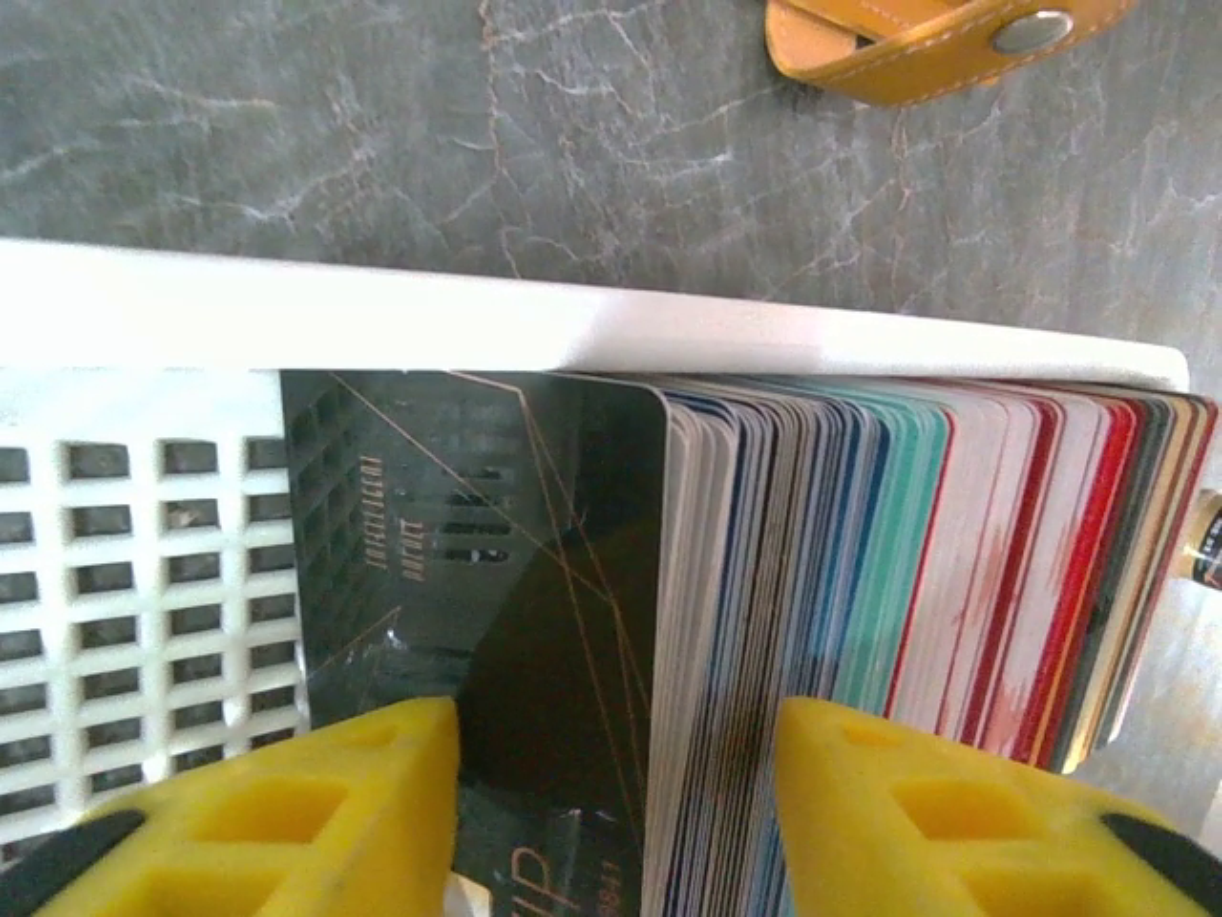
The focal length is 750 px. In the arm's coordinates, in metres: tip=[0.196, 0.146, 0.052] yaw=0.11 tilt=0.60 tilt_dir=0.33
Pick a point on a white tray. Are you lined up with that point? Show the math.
White tray: pixel (573, 316)
Going straight down, the gripper lands at: (621, 733)
Gap right in the image ~ -0.005 m
Gap up in the image ~ 0.052 m
Image right, in the arm's axes = (cos(yaw), sin(yaw)) = (cos(0.11), sin(0.11)) = (0.994, 0.110)
Image up, in the arm's axes = (-sin(yaw), cos(yaw)) = (-0.110, 0.994)
Move = gap right * image right + gap up * image up = -0.005 * (0.994, 0.110) + 0.052 * (-0.110, 0.994) = (-0.011, 0.051) m
New position = tip + move = (0.196, 0.146) + (-0.011, 0.051) = (0.185, 0.197) m
Length of the move = sqrt((-0.011)**2 + 0.051**2) = 0.052 m
Lined up (within 0.02 m)? 0.052 >= 0.02, so no
